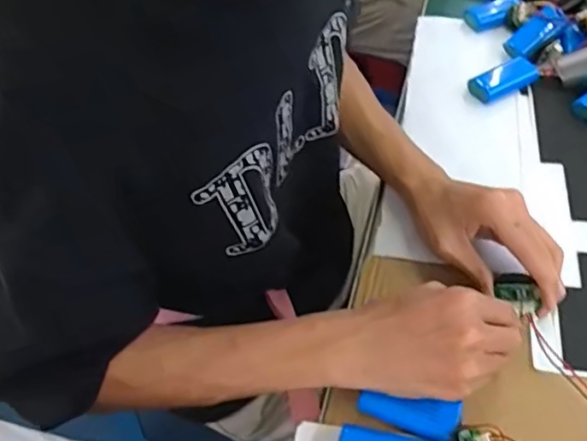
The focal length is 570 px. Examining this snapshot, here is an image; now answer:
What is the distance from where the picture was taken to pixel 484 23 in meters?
0.679

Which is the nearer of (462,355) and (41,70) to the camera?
(41,70)

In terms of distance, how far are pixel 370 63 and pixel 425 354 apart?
93.4cm

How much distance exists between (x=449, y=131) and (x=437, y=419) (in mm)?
316

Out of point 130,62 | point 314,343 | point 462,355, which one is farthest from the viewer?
point 314,343

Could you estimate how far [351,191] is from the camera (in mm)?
813

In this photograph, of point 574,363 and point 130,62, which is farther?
point 574,363

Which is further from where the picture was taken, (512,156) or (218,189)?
(512,156)

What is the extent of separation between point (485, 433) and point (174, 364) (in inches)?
8.28

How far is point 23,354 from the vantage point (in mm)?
348

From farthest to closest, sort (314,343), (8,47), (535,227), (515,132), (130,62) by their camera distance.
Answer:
(515,132)
(535,227)
(314,343)
(130,62)
(8,47)

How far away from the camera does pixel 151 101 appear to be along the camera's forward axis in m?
0.319

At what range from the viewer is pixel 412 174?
483 millimetres

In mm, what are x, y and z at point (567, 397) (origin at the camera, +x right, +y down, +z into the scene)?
(198, 128, 402)

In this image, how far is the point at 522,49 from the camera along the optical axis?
0.621m

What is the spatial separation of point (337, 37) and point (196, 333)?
0.809 ft

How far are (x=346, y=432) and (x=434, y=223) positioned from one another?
171mm

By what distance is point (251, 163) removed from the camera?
37.9 cm

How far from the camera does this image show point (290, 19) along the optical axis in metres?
0.362

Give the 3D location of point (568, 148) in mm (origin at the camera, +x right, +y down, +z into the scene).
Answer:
(264, -69, 541)

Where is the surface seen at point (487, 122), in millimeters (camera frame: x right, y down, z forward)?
(199, -100, 580)

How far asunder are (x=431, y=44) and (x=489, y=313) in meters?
0.399

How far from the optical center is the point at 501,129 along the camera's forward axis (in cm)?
56.9
